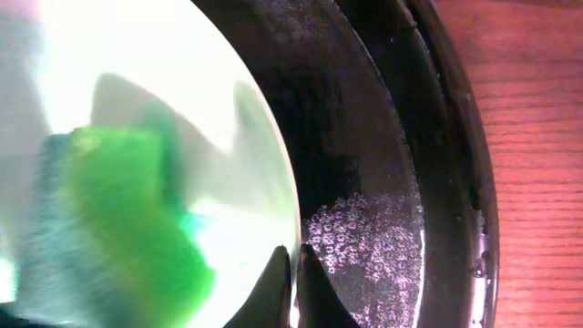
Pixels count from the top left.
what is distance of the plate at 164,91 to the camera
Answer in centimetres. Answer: 10.4
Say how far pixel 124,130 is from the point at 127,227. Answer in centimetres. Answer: 3.7
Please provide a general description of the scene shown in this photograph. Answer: A close view shows a smooth, pale, round-edged object resting beside a dark, glossy surface with a raised curved rim. A blurred item lies at the left, and a surface with straight lines is visible at the right. The dark tips of a gripper appear at the bottom edge.
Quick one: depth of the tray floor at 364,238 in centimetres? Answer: 11.7
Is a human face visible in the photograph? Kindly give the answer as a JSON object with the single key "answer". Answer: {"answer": "no"}
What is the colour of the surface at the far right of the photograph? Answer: Reddish pink
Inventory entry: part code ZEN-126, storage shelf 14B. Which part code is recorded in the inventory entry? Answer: ZEN-126
